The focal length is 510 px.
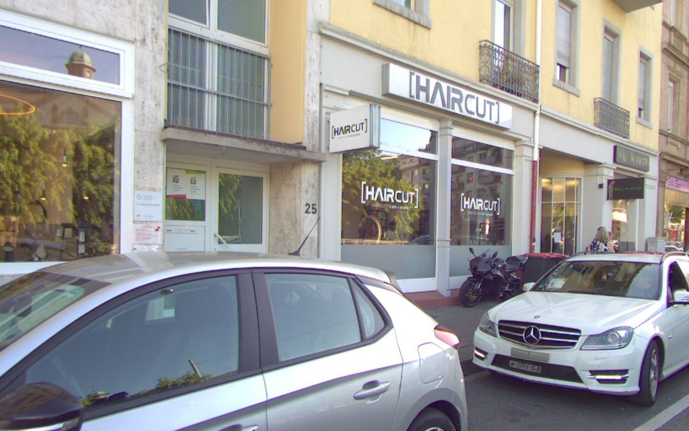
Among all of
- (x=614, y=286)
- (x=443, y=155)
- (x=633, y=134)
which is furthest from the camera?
(x=633, y=134)

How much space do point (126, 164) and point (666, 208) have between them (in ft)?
63.1

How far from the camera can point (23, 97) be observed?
20.3 ft

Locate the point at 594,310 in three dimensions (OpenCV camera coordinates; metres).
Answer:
(2.47, 0.91, 5.09)

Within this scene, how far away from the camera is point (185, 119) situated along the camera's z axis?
24.0ft

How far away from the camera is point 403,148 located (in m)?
9.56

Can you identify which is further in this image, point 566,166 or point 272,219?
point 566,166

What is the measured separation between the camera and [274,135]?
823cm

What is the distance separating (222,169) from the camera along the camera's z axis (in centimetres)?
777

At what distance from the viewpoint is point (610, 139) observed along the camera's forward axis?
15.5 metres

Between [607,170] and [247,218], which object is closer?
[247,218]

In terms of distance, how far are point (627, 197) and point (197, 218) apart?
16327 millimetres

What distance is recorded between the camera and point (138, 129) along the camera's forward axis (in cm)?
604

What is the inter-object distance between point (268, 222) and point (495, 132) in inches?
238

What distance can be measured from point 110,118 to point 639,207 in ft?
57.4

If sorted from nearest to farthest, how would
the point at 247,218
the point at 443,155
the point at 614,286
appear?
the point at 614,286, the point at 247,218, the point at 443,155

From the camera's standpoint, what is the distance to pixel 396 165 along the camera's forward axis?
639 inches

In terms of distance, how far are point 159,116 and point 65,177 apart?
3.38 m

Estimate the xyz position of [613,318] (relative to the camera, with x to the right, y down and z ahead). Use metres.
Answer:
(2.56, 0.95, 4.90)

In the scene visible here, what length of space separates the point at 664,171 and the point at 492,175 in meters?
8.25

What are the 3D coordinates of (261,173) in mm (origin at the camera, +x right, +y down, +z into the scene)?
(-1361, -645, 8241)

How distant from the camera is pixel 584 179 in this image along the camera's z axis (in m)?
15.9
